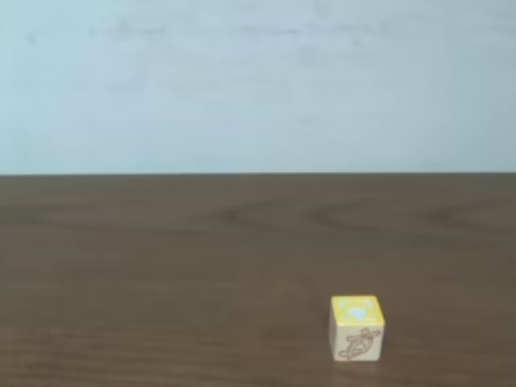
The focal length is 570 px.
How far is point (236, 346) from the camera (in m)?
0.38
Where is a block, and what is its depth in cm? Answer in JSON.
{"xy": [354, 309], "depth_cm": 35.5}
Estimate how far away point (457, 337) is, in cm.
37.7
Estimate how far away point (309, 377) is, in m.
0.35
